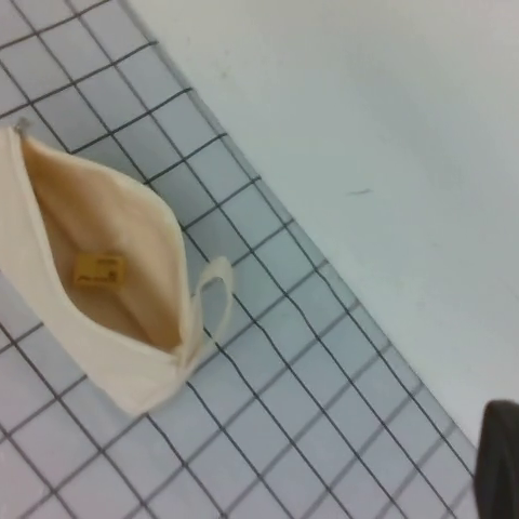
The eraser sits toward which compass direction, west or east, if this photo was taken with the camera level and looking north? west
After setting the jaws for the eraser and then reaching for the pencil case seen at (131,358), is the jaw gap too wide or too narrow? too narrow
If claim one is that the pencil case seen at (131,358) is narrower than the eraser and claim two is that the pencil case seen at (131,358) is wider than the eraser, which is accurate, claim one or claim two? claim two
If the camera wanted to lean toward the pencil case seen at (131,358), which way would it lean, left or right? left
